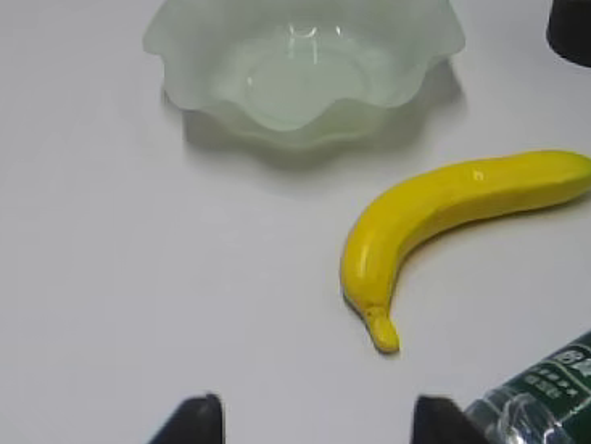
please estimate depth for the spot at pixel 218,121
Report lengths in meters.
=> 0.554 metres
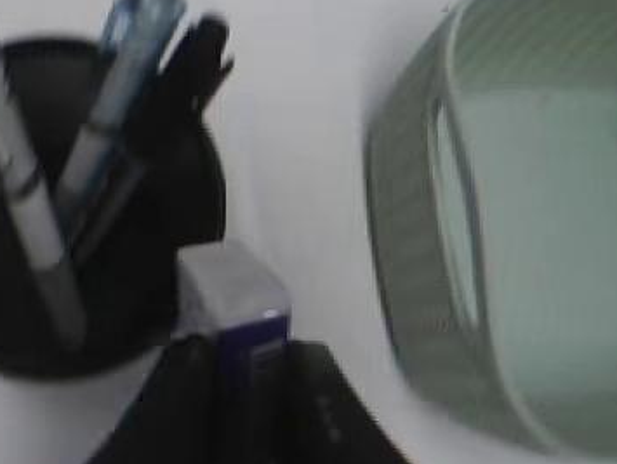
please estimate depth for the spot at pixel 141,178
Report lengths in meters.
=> 0.221 metres
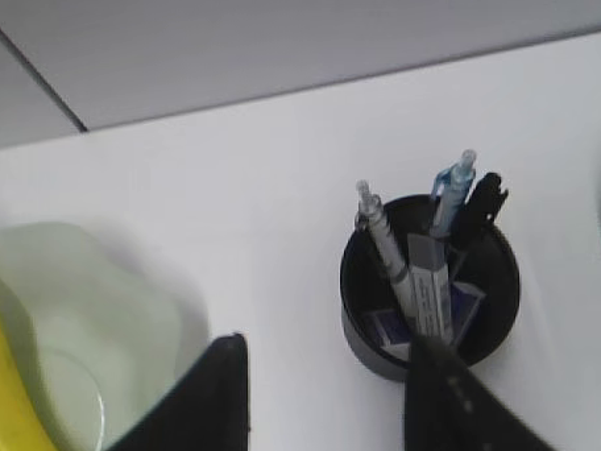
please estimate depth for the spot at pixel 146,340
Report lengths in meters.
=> 0.366 metres
